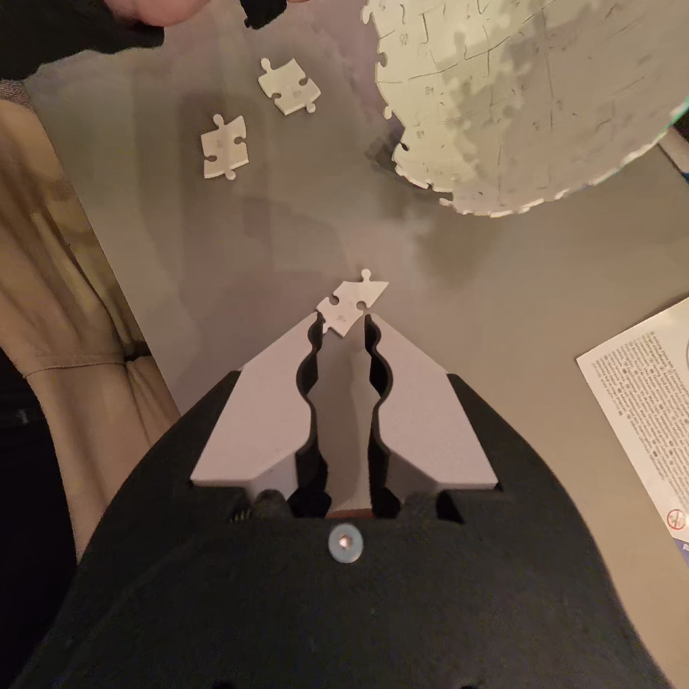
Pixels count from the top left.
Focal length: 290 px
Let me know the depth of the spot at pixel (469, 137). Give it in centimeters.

Looks like 16.4 cm.

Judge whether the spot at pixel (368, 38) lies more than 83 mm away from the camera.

Yes

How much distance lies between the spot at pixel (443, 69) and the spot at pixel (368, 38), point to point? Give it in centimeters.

The distance is about 6.8 cm.

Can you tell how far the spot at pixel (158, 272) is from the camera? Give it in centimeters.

Estimated at 16.2 cm.

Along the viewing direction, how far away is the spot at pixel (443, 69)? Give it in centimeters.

The camera is 15.5 cm from the spot at pixel (443, 69).

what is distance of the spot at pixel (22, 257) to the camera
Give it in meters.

0.163 m from the camera.

